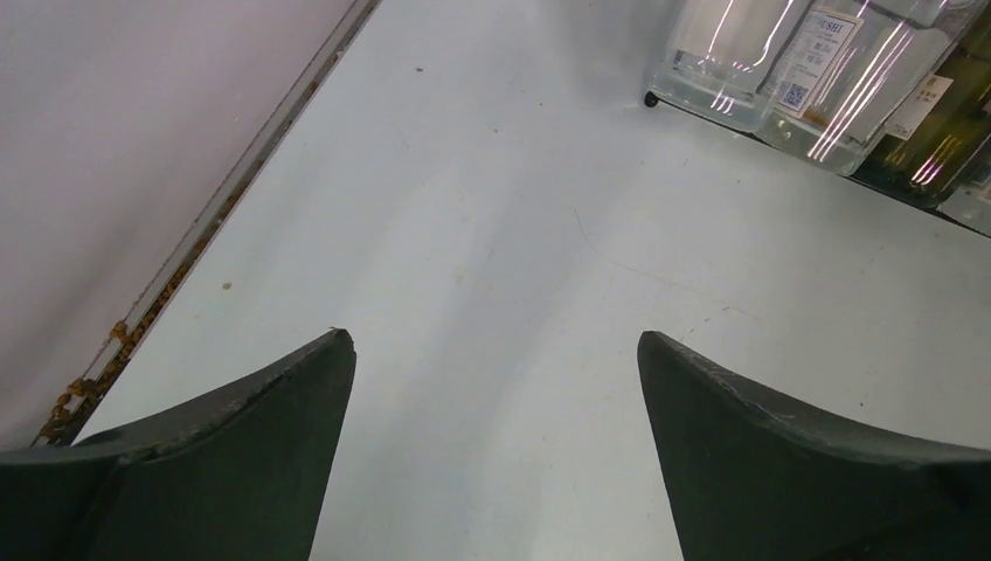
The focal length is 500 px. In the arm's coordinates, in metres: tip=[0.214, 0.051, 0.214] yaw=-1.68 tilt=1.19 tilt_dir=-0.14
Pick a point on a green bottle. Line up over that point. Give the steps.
Green bottle: pixel (937, 127)
Where the gripper would land: (465, 397)
Offset right in the image ≈ 0.339 m
Offset up in the image ≈ 0.189 m
Image right, in the arm's axes = (cos(yaw), sin(yaw)) = (cos(-1.68), sin(-1.68)) = (-0.109, -0.994)
Image up, in the arm's axes = (-sin(yaw), cos(yaw)) = (0.994, -0.109)
Move = offset right × image right + offset up × image up = 0.339 × (-0.109, -0.994) + 0.189 × (0.994, -0.109) = (0.151, -0.358) m
New position = tip + move = (0.214, 0.051) + (0.151, -0.358) = (0.365, -0.307) m
Distance to move = √(0.151² + (-0.358)²) = 0.389 m
Already lined up (within 0.02 m)? 0.389 ≥ 0.02, so no
